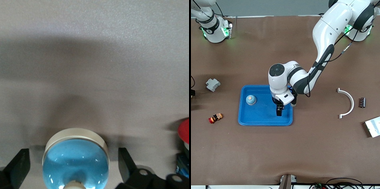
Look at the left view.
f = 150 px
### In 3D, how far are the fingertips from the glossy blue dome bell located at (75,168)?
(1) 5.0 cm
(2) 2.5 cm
1

